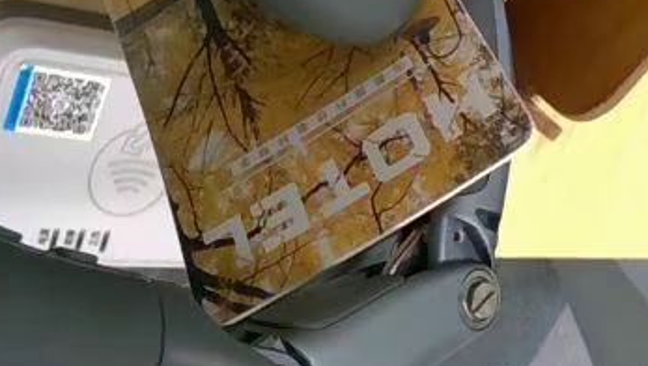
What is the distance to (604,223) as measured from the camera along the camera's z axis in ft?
1.460

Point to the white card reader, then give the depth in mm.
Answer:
[60, 139], 256 mm

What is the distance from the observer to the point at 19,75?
0.786 feet

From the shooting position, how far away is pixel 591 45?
0.175 meters

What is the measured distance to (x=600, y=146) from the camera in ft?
1.325

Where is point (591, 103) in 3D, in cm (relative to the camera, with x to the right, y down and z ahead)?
(5.9, -1.7, 17.0)

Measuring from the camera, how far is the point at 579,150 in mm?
399

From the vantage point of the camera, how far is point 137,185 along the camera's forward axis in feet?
0.909

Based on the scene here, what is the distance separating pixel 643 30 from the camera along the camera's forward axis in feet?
0.544

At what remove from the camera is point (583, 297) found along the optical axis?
4.568 ft
